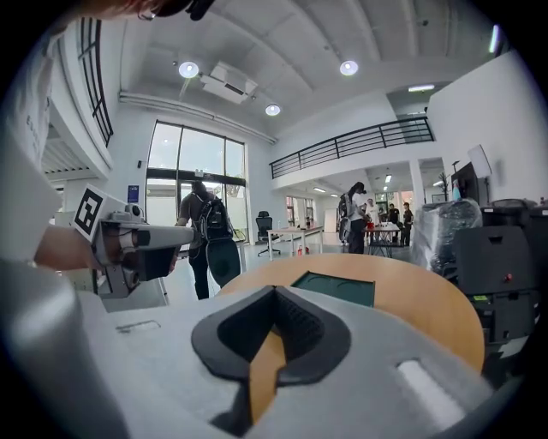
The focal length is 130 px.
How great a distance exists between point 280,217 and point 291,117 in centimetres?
428.8

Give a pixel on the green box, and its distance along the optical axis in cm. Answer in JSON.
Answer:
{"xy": [335, 287], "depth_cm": 34.9}

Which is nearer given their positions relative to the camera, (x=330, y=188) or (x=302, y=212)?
(x=330, y=188)

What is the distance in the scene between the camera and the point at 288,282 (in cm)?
55.1

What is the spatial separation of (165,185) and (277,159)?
4.260 m

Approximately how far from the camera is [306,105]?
12.935 feet

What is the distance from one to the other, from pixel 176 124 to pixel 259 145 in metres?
3.291

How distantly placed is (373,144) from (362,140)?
0.364m

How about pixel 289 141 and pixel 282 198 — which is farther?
pixel 282 198

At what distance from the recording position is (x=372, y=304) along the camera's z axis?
23.4 centimetres

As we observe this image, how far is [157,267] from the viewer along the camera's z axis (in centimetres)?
15.2

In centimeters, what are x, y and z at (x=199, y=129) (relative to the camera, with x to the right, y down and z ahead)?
(-256.8, -306.0, 346.8)

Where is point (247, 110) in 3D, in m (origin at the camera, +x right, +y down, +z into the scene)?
(-1.072, -4.299, 4.132)

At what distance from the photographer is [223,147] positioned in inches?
165.19

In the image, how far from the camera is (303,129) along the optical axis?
4.359m

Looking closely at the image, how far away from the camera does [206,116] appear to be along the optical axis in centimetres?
320.3

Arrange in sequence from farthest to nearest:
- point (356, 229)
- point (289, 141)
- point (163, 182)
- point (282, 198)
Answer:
point (282, 198) > point (289, 141) > point (163, 182) > point (356, 229)

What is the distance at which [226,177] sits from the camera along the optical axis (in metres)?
4.303
